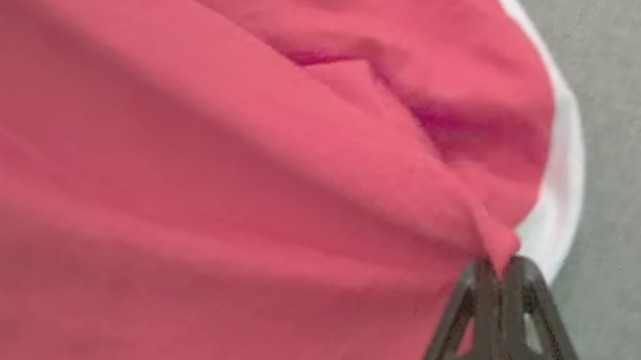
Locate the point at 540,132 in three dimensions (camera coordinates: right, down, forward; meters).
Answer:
(0.067, -0.015, 0.182)

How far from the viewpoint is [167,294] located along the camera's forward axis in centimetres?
15.6

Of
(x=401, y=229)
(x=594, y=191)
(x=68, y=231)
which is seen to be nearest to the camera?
(x=401, y=229)

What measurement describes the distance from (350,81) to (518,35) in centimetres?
5.6

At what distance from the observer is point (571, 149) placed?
0.183m

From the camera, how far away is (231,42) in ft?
0.538

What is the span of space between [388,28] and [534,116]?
53 mm

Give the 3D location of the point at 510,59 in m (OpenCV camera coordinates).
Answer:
(0.058, -0.038, 0.184)

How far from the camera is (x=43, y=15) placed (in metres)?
0.169

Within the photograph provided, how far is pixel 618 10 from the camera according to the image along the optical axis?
0.817 ft

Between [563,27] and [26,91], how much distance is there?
186 mm

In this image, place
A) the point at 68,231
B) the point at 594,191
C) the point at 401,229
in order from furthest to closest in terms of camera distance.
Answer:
the point at 594,191, the point at 68,231, the point at 401,229

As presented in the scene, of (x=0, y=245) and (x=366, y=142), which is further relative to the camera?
(x=0, y=245)

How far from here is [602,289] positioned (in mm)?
184

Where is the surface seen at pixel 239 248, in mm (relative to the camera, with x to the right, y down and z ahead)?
(-18, 16, 153)

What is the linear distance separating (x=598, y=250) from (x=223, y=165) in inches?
4.83

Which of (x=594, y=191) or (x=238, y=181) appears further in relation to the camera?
(x=594, y=191)

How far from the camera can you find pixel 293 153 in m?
0.143

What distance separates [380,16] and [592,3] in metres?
0.113

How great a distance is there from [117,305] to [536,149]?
0.401 feet

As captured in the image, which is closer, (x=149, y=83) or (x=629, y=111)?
(x=149, y=83)

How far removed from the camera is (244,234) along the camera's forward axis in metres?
0.154

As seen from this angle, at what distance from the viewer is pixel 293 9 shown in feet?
0.633
